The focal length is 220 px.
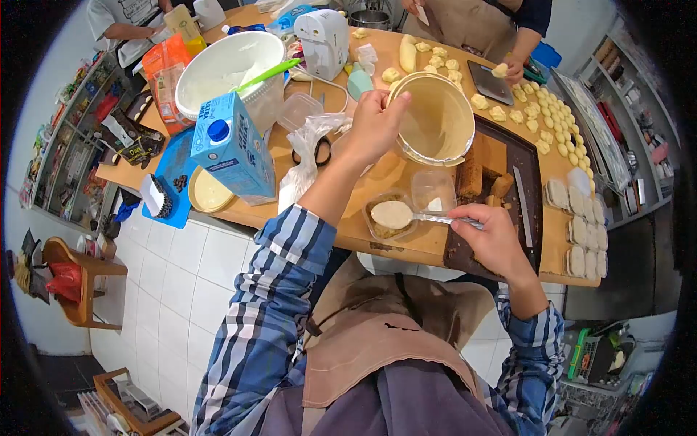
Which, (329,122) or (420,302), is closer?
(329,122)

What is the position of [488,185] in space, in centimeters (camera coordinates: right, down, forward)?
(28.3, -6.8, 38.5)

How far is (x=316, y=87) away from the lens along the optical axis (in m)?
0.47

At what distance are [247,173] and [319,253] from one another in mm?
146

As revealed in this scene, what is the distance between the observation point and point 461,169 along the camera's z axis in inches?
15.17

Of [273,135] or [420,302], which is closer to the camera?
[273,135]

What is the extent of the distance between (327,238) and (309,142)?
162mm

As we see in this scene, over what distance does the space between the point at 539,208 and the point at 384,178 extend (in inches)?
14.93

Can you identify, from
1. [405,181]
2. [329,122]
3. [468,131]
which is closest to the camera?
[468,131]

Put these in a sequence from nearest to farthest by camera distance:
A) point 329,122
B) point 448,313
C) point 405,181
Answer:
point 329,122 < point 405,181 < point 448,313

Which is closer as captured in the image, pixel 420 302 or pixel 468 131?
pixel 468 131

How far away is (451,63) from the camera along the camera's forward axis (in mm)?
488

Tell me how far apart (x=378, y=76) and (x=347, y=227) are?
1.359 ft

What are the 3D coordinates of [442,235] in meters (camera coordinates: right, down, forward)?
(0.167, 0.028, 0.375)

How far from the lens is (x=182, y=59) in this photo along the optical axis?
27.9 cm

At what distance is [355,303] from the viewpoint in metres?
0.46

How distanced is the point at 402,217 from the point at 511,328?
24.2 cm

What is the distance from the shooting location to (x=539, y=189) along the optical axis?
1.276 feet

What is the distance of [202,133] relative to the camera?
8.39 inches

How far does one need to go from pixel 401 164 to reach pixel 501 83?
0.46 metres

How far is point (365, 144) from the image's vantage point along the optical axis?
0.25 metres

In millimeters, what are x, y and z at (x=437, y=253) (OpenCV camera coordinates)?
(156, 60, 367)

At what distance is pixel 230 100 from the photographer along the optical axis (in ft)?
0.73
